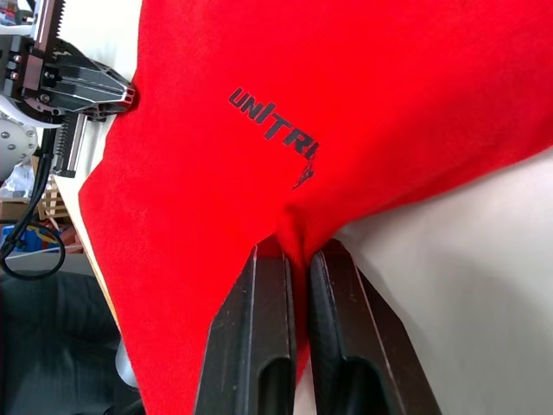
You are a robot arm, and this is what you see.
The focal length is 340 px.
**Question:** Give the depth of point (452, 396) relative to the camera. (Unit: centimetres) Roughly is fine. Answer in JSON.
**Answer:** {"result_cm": 8}

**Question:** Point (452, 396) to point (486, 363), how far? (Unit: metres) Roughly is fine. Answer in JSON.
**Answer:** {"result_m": 0.01}

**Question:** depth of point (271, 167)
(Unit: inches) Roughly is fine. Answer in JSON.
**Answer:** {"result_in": 4}

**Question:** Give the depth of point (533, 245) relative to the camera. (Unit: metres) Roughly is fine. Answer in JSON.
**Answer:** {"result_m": 0.07}

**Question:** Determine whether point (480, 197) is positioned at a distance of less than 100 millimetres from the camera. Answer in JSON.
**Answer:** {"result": true}

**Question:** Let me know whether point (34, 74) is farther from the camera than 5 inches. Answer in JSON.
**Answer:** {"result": true}

